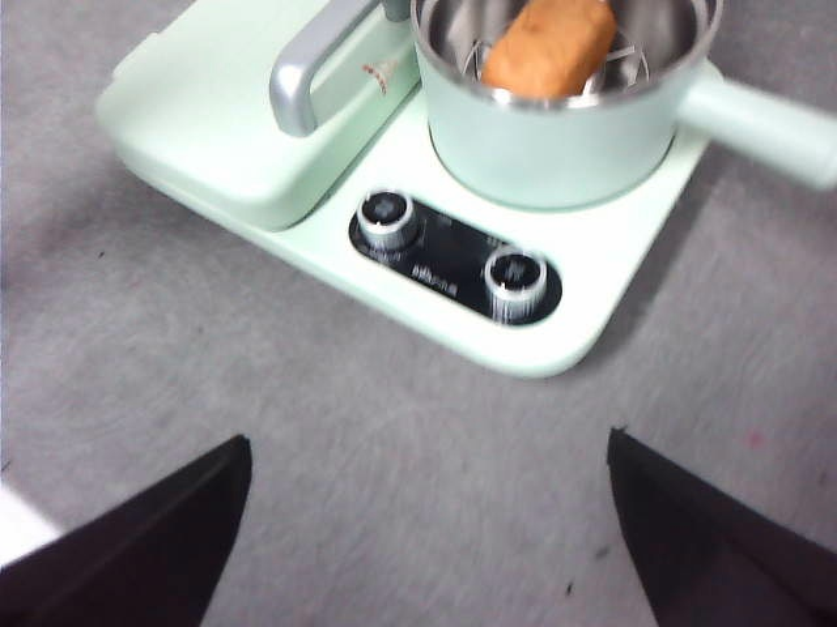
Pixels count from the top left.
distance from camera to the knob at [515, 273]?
Approximately 31.4 cm.
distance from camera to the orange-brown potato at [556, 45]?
Approximately 29.5 cm.
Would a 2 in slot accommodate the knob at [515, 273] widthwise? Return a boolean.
true
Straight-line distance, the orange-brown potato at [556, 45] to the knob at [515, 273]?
The distance is about 11.6 cm.
